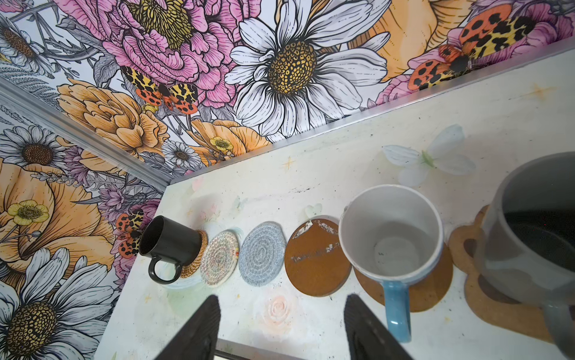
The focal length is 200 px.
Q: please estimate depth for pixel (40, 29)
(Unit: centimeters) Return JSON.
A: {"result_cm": 37.7}
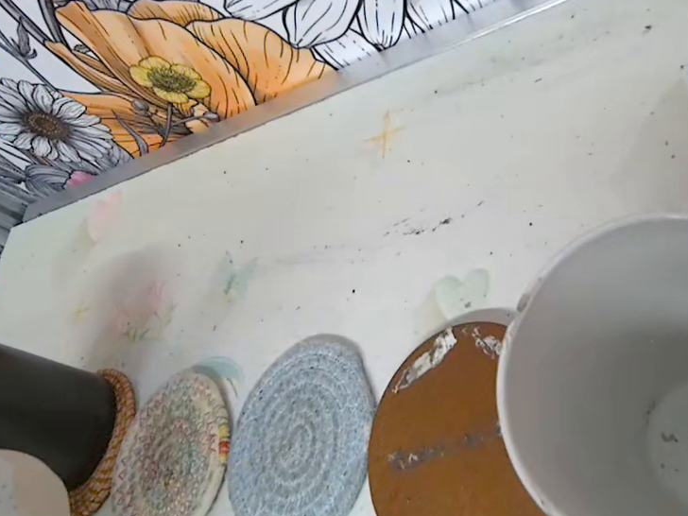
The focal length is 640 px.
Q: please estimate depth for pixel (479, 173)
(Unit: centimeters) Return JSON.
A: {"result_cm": 36.1}
